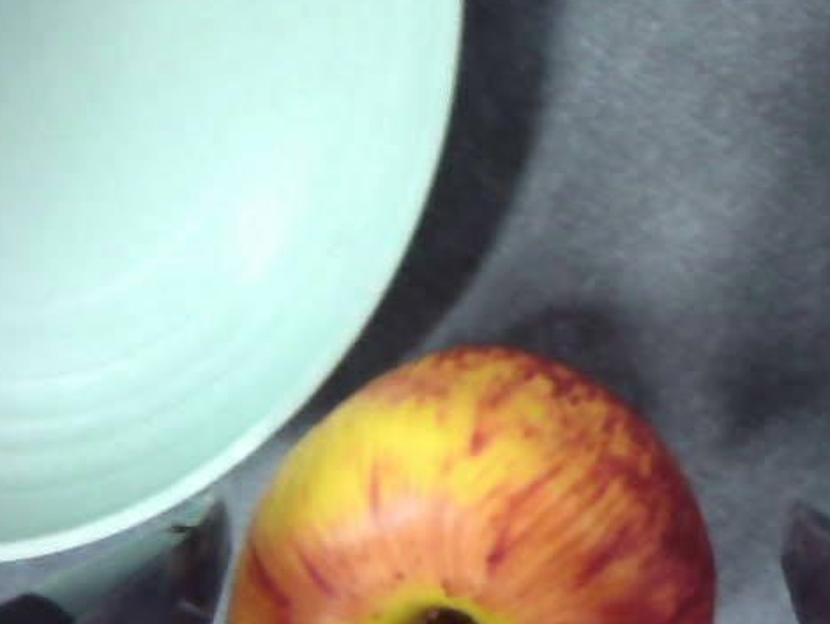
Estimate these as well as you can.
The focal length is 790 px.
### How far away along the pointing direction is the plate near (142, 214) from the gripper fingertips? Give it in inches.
2 inches

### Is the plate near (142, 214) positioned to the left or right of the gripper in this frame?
Left

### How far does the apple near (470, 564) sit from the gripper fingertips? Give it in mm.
39 millimetres

